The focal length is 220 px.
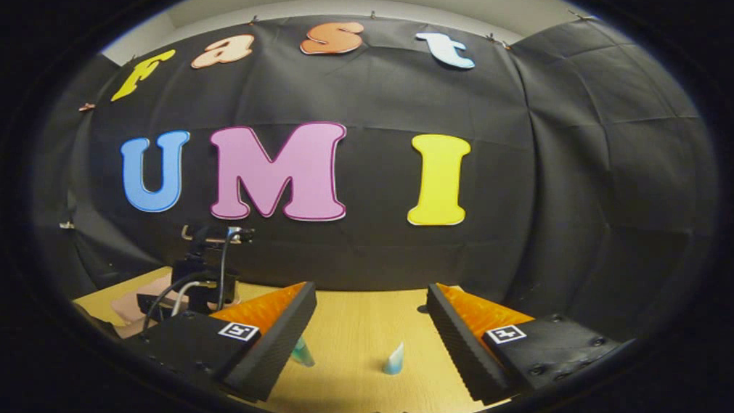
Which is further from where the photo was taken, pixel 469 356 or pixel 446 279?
pixel 446 279

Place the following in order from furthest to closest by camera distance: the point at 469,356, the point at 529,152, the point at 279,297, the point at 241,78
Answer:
the point at 529,152 > the point at 241,78 > the point at 279,297 > the point at 469,356

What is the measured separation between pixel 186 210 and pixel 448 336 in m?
0.716

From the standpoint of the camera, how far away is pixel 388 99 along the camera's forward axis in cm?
49.0

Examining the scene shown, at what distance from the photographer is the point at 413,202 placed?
0.553 metres

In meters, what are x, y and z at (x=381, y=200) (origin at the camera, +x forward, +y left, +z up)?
(0.544, -0.036, 0.016)

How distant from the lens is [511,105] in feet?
1.730

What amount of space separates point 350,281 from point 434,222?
0.302m

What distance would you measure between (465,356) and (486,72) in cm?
80.6

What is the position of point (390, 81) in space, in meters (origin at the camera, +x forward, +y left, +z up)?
(0.480, -0.059, 0.371)

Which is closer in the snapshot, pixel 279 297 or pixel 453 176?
pixel 279 297

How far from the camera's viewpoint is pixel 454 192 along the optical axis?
1.834 feet

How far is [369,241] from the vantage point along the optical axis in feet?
1.865

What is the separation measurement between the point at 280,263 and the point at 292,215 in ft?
0.557

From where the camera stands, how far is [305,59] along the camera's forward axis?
443mm

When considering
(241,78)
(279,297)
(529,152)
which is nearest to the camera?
(279,297)

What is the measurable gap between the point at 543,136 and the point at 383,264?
0.740 metres

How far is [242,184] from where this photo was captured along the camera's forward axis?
0.490m

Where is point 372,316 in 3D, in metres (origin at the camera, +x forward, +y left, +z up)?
(0.514, -0.012, -0.328)

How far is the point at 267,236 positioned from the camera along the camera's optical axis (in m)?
0.537

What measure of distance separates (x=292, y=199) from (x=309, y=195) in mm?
43

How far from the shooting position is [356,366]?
31.8 cm

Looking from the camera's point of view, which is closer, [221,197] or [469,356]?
[469,356]
